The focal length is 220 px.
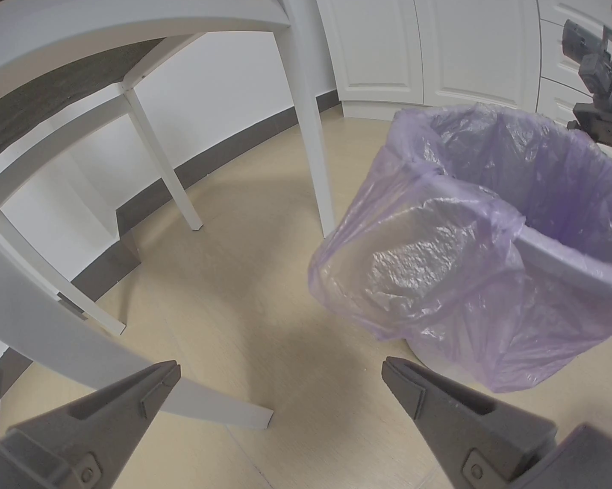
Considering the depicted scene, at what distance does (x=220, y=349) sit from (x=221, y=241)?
0.268m

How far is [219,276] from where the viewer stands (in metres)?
0.419

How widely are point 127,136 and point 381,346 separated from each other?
0.909 metres

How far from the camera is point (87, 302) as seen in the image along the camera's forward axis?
0.277 meters

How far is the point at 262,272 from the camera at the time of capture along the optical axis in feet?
1.328

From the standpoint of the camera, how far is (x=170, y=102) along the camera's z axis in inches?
24.49

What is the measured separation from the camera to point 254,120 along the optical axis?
35.71 inches

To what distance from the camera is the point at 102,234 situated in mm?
409

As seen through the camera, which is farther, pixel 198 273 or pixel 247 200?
pixel 247 200

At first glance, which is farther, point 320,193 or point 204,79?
point 204,79

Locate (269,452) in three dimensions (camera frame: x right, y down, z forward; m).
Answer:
(-0.036, 0.248, 0.197)

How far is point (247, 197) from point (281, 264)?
0.987 ft

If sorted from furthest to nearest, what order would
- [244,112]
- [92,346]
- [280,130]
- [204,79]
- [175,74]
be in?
1. [280,130]
2. [244,112]
3. [204,79]
4. [175,74]
5. [92,346]

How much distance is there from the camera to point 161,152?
415 mm

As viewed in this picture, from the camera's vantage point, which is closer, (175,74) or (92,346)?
(92,346)

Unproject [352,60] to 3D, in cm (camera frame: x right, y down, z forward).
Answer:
(21.6, -76.2, 76.6)

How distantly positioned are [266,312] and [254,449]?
199mm

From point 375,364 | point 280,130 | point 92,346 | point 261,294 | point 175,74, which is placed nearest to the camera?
point 92,346

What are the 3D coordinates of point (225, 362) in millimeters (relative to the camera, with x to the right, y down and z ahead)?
(-116, 176, 291)

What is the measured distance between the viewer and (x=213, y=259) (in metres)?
0.460

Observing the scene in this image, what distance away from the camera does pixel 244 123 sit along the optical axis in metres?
0.876

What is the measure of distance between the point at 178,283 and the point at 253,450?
355 millimetres

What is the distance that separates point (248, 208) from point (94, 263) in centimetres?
43.7
